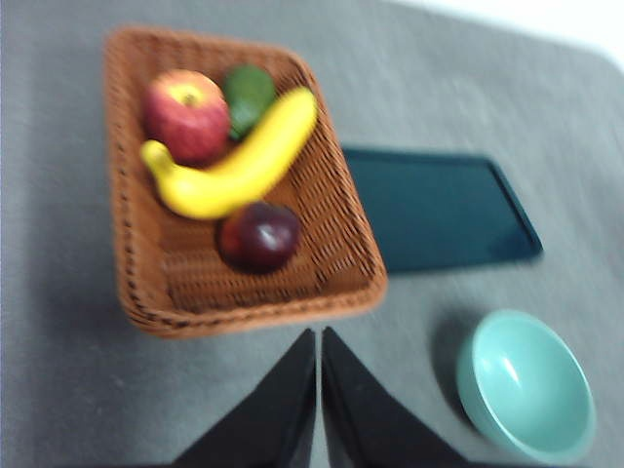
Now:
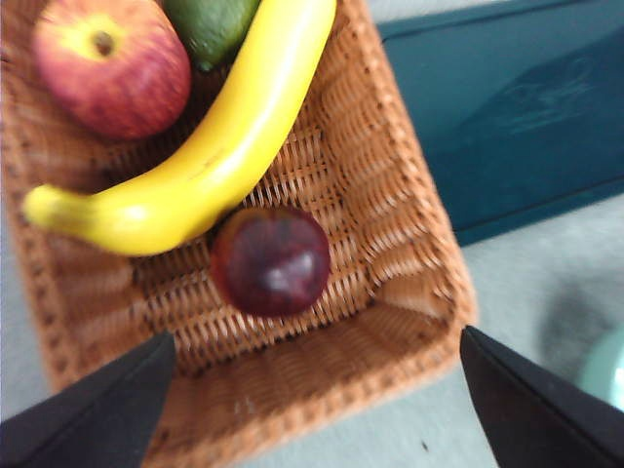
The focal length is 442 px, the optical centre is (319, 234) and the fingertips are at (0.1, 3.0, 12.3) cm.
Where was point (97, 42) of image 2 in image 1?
[186, 98]
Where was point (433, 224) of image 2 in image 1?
[362, 228]
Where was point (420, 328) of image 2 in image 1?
[351, 288]
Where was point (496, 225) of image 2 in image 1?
[401, 274]
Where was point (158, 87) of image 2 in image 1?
[212, 128]
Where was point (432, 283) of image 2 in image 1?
[360, 264]
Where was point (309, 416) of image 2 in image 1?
[278, 313]
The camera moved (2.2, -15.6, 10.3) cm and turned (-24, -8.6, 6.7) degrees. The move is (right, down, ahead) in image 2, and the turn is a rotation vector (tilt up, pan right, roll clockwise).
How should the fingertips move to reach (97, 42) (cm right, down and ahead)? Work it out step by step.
Same point in image 1: (186, 98)
Lens distortion: small
With the camera's turn undone = (186, 98) rotated by (24, 8.6, -6.7) degrees = (203, -121)
Parallax in y = -121 − 42 = -163 px
Pixels from centre = -121 − 234 = -355 px
Depth = (focal length × move down − pixels from centre × move ahead) / parallax = (442 × (-15.6) − (-355) × 10.3) / (-163) = (-6895.2 − (-3656.5)) / (-163) = -3238.7 / (-163) = 19.9 cm
Right of the camera = (x − centre x) × depth / focal length = (97 − 319) × 19.9 / 442 = -10.0 cm
Down from the camera = (y − centre y) × depth / focal length = (42 − 234) × 19.9 / 442 = -8.6 cm
Offset = (right, down, depth) − fingertips = (-10.0, -8.6, 19.9) − (0.1, 3.0, 12.3) = (-10.1, -11.6, 7.6) cm
If I closed now, would that point be between the fingertips? no
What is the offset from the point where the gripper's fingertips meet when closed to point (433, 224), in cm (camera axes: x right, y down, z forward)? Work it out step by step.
Same point in image 1: (362, 228)
Lens distortion: small
With the camera's turn undone = (362, 228) rotated by (24, 8.6, -6.7) degrees = (427, 17)
Parallax in y = 17 − 224 = -207 px
Pixels from centre = 17 − 234 = -217 px
Depth = (focal length × move down − pixels from centre × move ahead) / parallax = (442 × (-15.6) − (-217) × 10.3) / (-207) = (-6895.2 − (-2235.1)) / (-207) = -4660.1 / (-207) = 22.5 cm
Right of the camera = (x − centre x) × depth / focal length = (433 − 319) × 22.5 / 442 = 5.8 cm
Down from the camera = (y − centre y) × depth / focal length = (224 − 234) × 22.5 / 442 = -0.5 cm
Offset = (right, down, depth) − fingertips = (5.8, -0.5, 22.5) − (0.1, 3.0, 12.3) = (5.7, -3.5, 10.2) cm
If I closed now, would that point be between the fingertips? no
